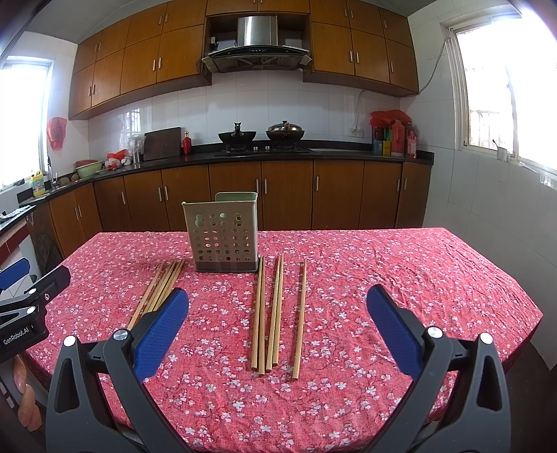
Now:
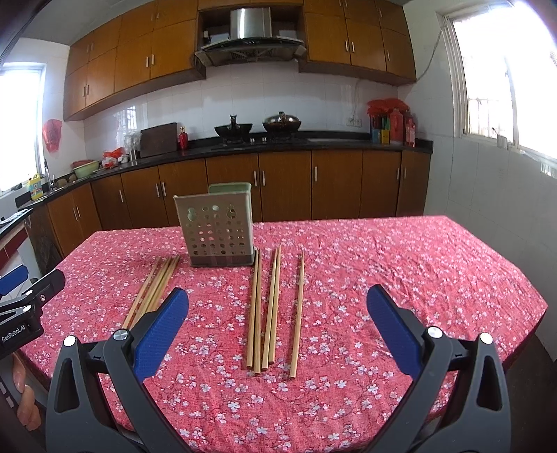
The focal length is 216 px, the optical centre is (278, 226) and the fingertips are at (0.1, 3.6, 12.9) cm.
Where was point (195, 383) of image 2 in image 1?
[200, 383]
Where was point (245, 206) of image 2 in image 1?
[251, 215]
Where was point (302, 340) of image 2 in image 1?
[304, 343]
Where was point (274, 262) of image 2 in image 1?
[277, 270]
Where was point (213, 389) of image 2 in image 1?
[218, 389]
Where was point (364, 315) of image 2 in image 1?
[363, 322]
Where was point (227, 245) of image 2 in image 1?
[232, 252]
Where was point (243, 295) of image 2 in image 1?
[247, 300]
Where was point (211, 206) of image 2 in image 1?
[218, 213]
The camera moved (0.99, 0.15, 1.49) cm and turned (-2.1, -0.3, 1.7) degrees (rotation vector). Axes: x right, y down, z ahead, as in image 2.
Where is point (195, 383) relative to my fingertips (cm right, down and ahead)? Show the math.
Same point in image 1: (200, 383)
Lens distortion: too large to triangulate
Depth by eye ≈ 18.2 cm
Right of the camera ≈ -9.4 cm
Down from the camera ≈ 17.8 cm
From the fingertips = (right, down, depth) − fingertips = (-9.4, 17.8, 18.2) − (0.1, 3.6, 12.9) = (-9.5, 14.2, 5.3) cm
Is that point where the fingertips would close? no
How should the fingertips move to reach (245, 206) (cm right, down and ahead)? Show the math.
Same point in image 1: (251, 215)
Lens distortion: small
Without the rotation = (251, 215) rotated by (2.1, 0.3, -1.7) degrees = (252, 208)
Disparity in x = 252 − 245 = 7 px, too small to triangulate
Depth by eye ≈ 35.1 cm
Right of the camera = (x − centre x) × depth ÷ focal length = (245 − 278) × 35.1 ÷ 216 = -5.4 cm
Down from the camera = (y − centre y) × depth ÷ focal length = (206 − 226) × 35.1 ÷ 216 = -3.2 cm
From the fingertips = (right, down, depth) − fingertips = (-5.4, -3.2, 35.1) − (0.1, 3.6, 12.9) = (-5.5, -6.8, 22.2) cm
Is that point where the fingertips would close? no
